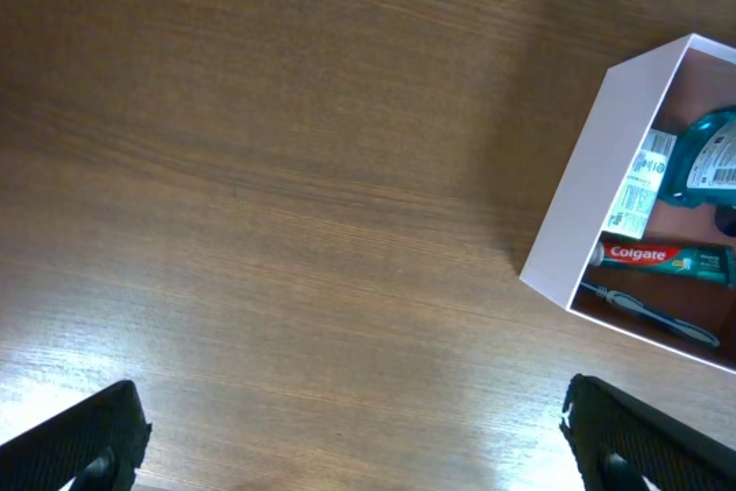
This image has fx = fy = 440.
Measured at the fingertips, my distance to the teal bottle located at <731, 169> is 33.3 cm.
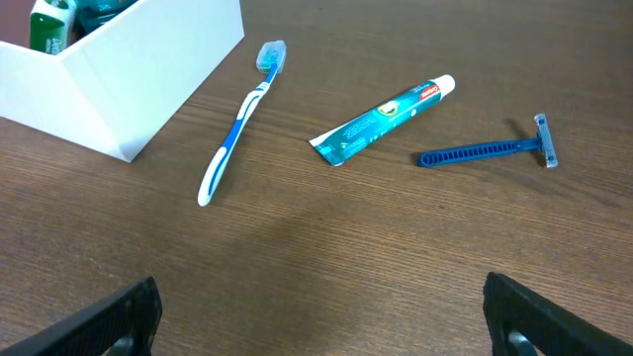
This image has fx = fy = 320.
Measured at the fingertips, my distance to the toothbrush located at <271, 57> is 26.9 cm.
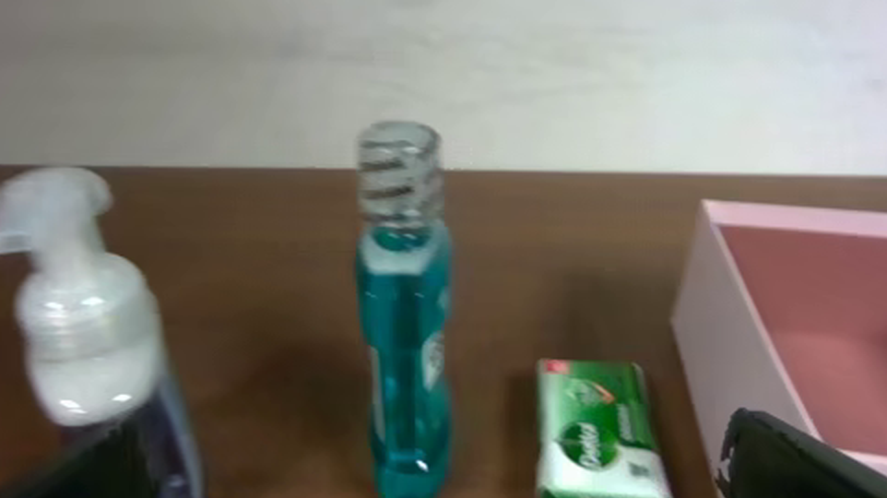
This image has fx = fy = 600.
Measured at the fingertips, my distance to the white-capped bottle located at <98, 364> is 16.6 cm.
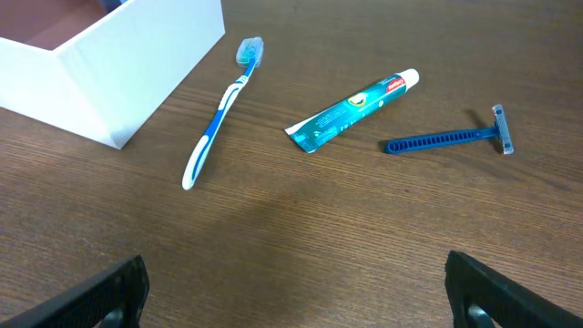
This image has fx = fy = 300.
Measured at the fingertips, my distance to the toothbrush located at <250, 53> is 26.9 cm.
